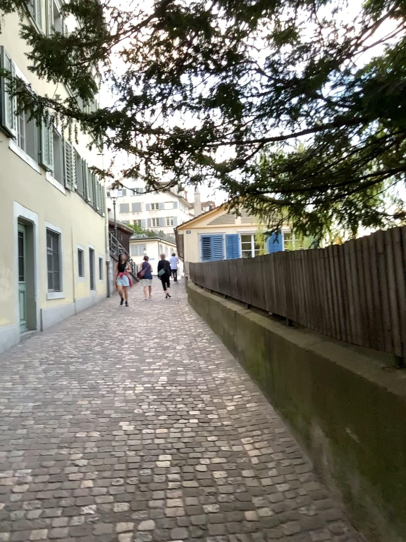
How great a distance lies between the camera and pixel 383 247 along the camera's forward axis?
7.09 ft

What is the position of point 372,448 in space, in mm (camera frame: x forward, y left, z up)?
(1977, -747, -806)

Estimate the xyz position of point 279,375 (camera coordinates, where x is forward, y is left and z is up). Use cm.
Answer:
(372, -64, -91)

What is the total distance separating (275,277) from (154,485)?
212 cm

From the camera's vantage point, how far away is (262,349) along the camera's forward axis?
14.2 ft

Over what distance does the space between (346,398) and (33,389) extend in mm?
3497

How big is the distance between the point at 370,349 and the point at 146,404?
2.56 meters

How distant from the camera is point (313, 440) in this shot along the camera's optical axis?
288cm

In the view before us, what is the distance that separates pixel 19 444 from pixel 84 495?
987mm

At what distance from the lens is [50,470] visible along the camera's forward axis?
2992 mm

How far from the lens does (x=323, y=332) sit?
304 centimetres

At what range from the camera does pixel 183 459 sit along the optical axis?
317cm

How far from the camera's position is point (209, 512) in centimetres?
251

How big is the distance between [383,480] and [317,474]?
93 cm

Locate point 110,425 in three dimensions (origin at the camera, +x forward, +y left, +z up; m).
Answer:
(3.78, 0.77, -1.35)

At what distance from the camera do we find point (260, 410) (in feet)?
13.1

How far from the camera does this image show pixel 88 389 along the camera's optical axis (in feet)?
15.5
